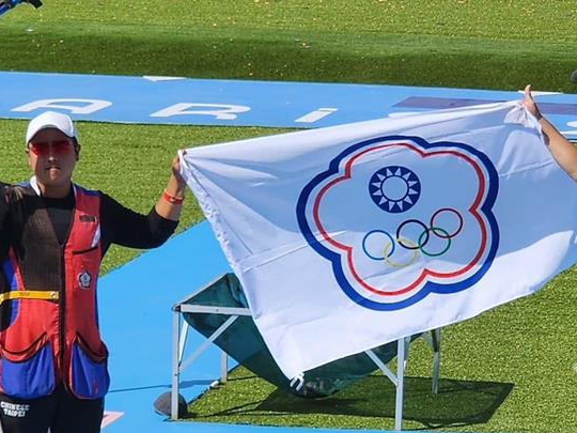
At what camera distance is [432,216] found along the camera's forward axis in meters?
17.0

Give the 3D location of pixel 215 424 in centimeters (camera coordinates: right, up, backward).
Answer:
(-43, -121, -2109)

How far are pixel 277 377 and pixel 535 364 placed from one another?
259 cm

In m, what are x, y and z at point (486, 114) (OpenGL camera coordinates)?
(0.92, 0.47, -16.85)

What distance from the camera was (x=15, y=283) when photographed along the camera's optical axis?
50.5 feet

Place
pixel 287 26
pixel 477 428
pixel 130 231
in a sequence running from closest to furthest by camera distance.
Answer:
pixel 130 231
pixel 477 428
pixel 287 26

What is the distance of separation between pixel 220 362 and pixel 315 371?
250cm

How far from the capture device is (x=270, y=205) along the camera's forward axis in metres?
16.9

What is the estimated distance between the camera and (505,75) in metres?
50.9

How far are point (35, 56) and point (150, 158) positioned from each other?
52.4 ft

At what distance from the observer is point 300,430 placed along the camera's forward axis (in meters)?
20.8

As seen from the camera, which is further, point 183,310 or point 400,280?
point 183,310

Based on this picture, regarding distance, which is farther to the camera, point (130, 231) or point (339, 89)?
point (339, 89)

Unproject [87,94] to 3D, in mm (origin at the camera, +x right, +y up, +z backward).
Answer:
(-2653, 1604, -47873)

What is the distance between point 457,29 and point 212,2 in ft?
24.4

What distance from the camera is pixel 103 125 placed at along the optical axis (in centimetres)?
4205

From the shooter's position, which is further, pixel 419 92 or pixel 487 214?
pixel 419 92

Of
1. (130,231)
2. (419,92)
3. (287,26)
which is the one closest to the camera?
(130,231)

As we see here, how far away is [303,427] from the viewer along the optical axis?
21.0 meters

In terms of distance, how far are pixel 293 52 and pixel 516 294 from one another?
35.7 meters

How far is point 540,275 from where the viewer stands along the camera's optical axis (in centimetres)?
1708

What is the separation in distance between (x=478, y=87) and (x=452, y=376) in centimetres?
2760

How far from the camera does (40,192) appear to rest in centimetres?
1552
